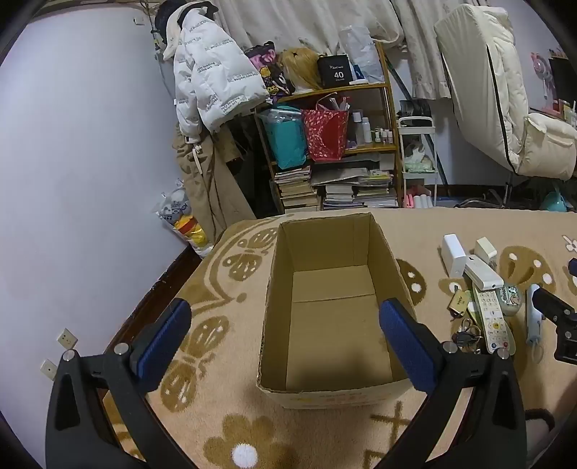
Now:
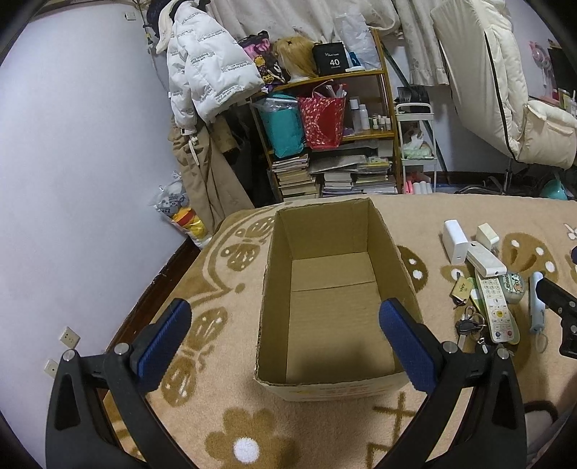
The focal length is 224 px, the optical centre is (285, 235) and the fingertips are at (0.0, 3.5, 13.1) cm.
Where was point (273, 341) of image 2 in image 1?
[275, 349]
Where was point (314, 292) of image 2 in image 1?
[315, 303]
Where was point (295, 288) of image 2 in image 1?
[297, 299]
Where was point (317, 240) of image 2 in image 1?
[319, 253]
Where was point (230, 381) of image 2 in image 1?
[230, 389]
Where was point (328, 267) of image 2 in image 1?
[329, 279]
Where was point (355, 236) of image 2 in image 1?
[355, 250]
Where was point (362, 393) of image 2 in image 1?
[360, 402]
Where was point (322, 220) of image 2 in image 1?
[324, 233]
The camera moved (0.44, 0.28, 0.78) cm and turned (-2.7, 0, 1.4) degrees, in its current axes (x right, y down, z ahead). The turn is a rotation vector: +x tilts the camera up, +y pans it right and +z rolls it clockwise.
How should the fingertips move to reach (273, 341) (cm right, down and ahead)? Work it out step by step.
In image 1: (275, 349)
Lens distortion: small
Without the rotation = (275, 349) rotated by (2.7, 0, -1.4) degrees = (278, 336)
Parallax in x = 278 - 273 = 5 px, too small to triangulate
Depth: about 21.5 cm
Right of the camera: about -1.2 cm
Down from the camera: about 11.0 cm
From the fingertips = (right, down, depth) - fingertips = (-1.2, 11.0, 21.5) - (0.0, 3.5, 13.1) = (-1.2, 7.5, 8.4) cm
Would closing now pinch that exact spot? no
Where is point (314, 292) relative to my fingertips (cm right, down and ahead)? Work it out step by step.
In image 1: (315, 303)
Lens distortion: small
Without the rotation = (315, 303) rotated by (2.7, 0, -1.4) degrees = (316, 291)
Parallax in x = 316 - 314 = 2 px, too small to triangulate
Depth: about 33.2 cm
Right of the camera: about 4.4 cm
Down from the camera: about 8.6 cm
From the fingertips = (right, down, depth) - fingertips = (4.4, 8.6, 33.2) - (0.0, 3.5, 13.1) = (4.4, 5.1, 20.1) cm
Would closing now pinch that exact spot? no
